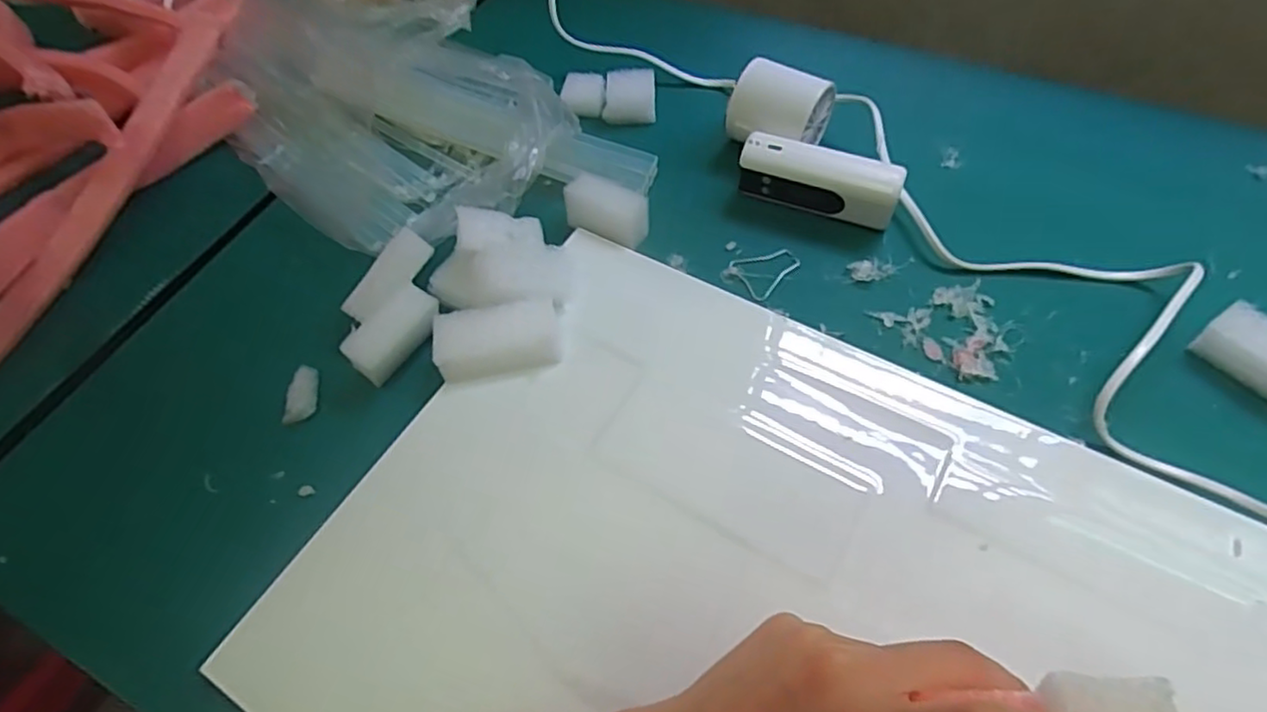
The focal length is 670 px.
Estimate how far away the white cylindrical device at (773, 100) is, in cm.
43.4
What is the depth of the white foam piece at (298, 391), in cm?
37.4
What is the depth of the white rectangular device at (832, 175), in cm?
41.5
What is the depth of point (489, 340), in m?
0.35
